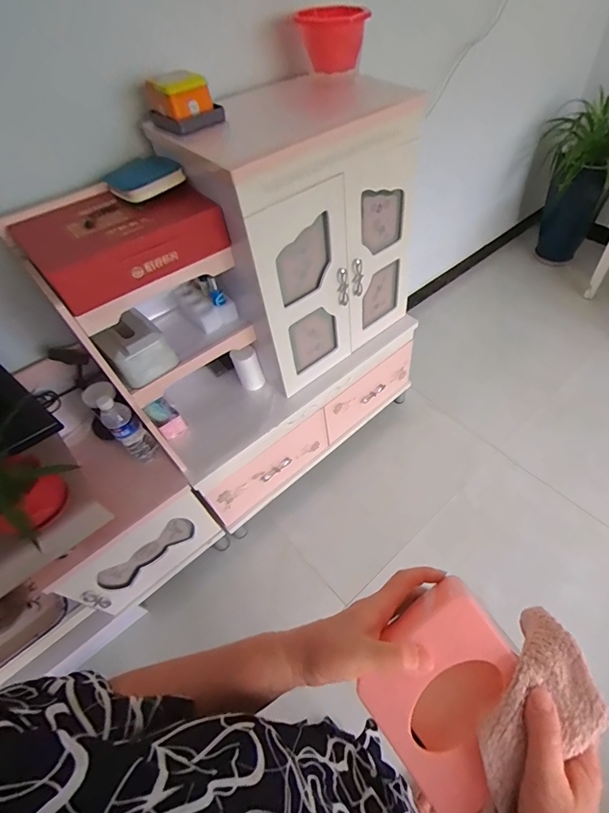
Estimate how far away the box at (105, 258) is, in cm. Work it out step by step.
Opposite edges: (41, 277), (210, 199)
Physical size ≈ 33.8 cm
Size in pixels = √((210 - 41)² + (277 - 199)²) = 186 px
Focal length ≈ 400 px
Depth = focal length · physical size / size in pixels = 400 · 33.8 / 186 = 72.7 cm
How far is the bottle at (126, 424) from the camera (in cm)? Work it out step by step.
Opposite edges: (98, 397), (151, 459)
Physical size ≈ 19.3 cm
Size in pixels = √((151 - 98)² + (459 - 397)²) = 82 px
Depth = focal length · physical size / size in pixels = 400 · 19.3 / 82 = 94.1 cm
